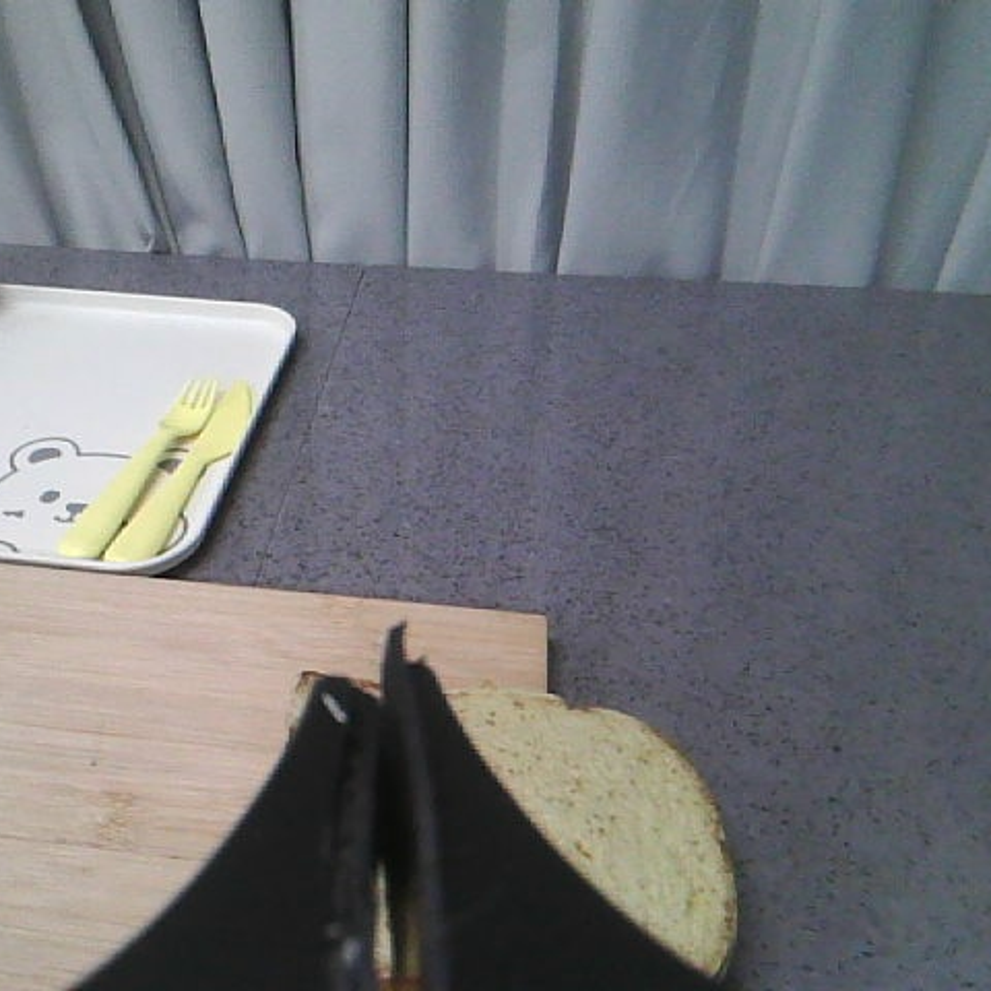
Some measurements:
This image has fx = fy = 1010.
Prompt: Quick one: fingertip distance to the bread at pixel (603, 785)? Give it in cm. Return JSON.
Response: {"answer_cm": 24.0}

